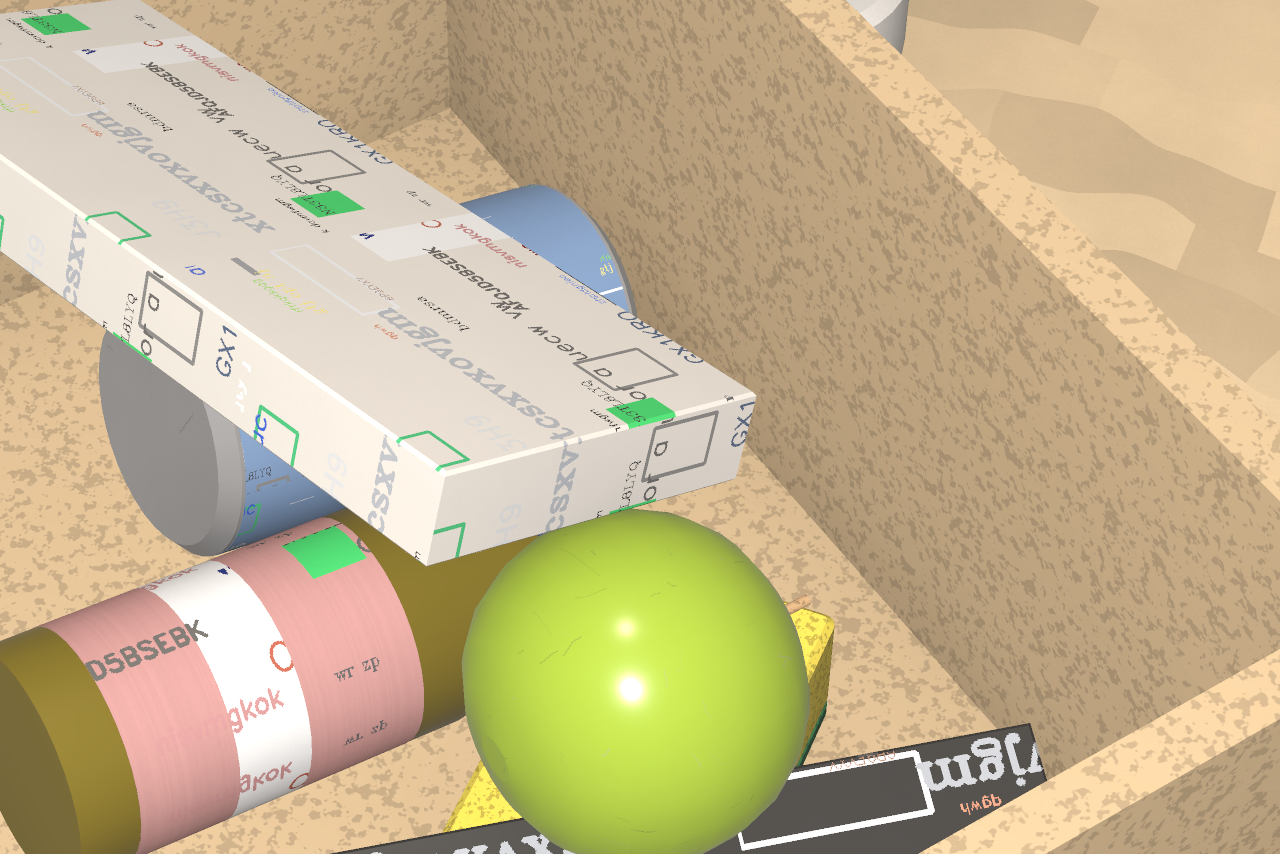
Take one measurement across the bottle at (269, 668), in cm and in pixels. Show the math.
Actual size ≈ 5.7 cm
Opposite edges: (225, 554), (313, 782)
Apparent size = √((313 − 225)² + (782 − 554)²) = 244 px
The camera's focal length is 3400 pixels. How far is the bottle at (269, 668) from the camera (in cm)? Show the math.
Depth = focal length × actual size / apparent size = 3400 × 5.7 / 244 = 79.4 cm
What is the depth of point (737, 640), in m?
0.708
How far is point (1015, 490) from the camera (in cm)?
81.4
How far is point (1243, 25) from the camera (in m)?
1.058
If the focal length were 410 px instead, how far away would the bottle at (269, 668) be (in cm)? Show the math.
Depth = focal length × actual size / apparent size = 410 × 5.7 / 244 = 9.6 cm
